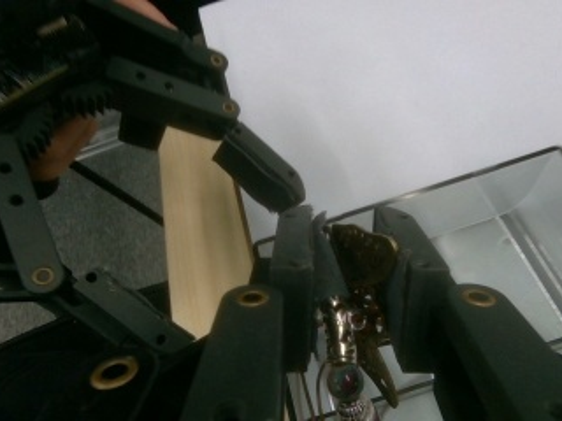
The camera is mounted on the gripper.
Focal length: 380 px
Question: Can you see whether the bronze ornament or the spot at <34, 197> is farther from the camera? Write skip for anything that's not in the picture.
Answer: the spot at <34, 197>

Question: Work out how far the spot at <78, 249> is from the camera's viewpoint.
Answer: approximately 1.033 m

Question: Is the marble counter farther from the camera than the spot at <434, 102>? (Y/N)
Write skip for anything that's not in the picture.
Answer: skip

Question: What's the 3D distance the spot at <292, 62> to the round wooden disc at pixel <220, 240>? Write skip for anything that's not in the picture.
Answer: skip

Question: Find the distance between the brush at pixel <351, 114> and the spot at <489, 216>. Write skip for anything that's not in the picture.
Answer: skip

Question: Find how much deeper the spot at <513, 34> is than the spot at <552, 241> in this image.
Answer: approximately 0.072 m

